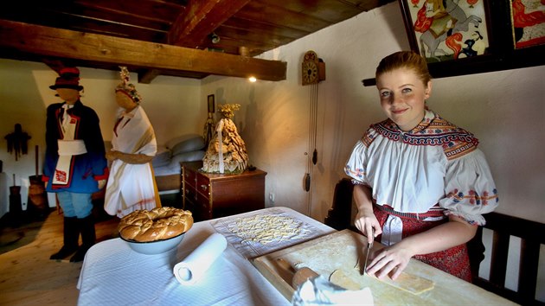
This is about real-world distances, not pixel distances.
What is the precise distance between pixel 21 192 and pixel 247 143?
2.88 meters

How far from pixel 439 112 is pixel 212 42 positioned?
169 cm

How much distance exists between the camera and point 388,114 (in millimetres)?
859

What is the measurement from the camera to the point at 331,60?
1.72 metres

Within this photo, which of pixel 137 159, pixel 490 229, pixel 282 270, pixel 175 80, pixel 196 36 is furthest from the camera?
pixel 175 80

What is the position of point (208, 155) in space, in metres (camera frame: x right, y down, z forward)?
(-0.57, 0.02, 2.27)

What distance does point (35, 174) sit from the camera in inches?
125

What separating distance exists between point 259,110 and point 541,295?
2236 millimetres

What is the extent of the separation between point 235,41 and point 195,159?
1.58 m

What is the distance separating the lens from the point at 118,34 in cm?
201

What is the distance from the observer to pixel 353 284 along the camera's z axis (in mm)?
624

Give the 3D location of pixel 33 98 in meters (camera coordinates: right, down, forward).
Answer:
(-2.97, -0.67, 3.16)

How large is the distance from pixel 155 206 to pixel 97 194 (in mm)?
1231

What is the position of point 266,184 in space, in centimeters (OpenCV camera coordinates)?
(-6, 31, 253)

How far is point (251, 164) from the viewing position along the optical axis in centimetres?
284

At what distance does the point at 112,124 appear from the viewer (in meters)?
3.66

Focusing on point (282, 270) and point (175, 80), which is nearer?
point (282, 270)

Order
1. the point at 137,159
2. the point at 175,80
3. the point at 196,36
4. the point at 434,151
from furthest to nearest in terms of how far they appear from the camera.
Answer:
the point at 175,80 → the point at 137,159 → the point at 196,36 → the point at 434,151

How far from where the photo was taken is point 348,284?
0.62m

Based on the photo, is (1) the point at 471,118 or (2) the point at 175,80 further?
(2) the point at 175,80

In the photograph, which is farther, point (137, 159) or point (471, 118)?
point (137, 159)

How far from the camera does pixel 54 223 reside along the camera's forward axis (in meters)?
2.81

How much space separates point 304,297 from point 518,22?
1.15 m
